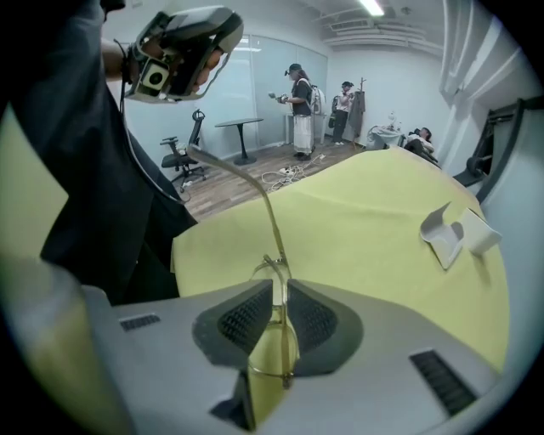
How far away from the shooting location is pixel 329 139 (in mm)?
2995

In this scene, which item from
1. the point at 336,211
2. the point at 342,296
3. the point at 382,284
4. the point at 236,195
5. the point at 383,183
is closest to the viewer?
the point at 342,296

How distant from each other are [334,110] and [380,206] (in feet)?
11.715

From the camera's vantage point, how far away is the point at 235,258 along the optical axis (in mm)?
172

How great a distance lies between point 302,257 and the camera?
0.171 meters

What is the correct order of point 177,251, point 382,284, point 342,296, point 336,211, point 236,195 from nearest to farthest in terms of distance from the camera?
point 342,296
point 382,284
point 177,251
point 336,211
point 236,195

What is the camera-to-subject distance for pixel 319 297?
2.79 inches

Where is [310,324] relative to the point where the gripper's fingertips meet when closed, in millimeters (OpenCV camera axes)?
(29, 21, -38)

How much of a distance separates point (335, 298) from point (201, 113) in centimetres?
257.2

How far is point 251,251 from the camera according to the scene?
0.179 meters

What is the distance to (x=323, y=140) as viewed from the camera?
111.61 inches

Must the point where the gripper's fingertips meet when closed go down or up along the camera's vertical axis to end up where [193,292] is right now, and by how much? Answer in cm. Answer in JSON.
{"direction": "down", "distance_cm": 5.1}

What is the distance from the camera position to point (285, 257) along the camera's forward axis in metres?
0.171

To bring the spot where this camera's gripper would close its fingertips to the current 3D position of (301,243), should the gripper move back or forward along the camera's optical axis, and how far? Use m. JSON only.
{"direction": "forward", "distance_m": 0.080}

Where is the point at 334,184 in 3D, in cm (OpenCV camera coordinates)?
(13.9, -7.4, 28.9)

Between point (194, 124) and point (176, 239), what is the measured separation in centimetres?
244.3

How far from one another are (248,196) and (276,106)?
2.141 metres

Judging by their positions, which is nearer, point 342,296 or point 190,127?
point 342,296

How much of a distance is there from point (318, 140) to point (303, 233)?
345.3cm

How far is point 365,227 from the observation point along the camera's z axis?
7.81 inches

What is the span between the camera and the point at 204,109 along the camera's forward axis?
61.65 inches

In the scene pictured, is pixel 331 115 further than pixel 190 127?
Yes

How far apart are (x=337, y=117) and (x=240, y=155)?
251.4 cm

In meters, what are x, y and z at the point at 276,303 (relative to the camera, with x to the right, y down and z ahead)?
(-0.001, 0.109, 0.138)

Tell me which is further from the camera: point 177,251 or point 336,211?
point 336,211

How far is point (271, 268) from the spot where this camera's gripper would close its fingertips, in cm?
5.7

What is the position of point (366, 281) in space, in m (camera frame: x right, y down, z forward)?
(0.120, 0.089, 0.138)
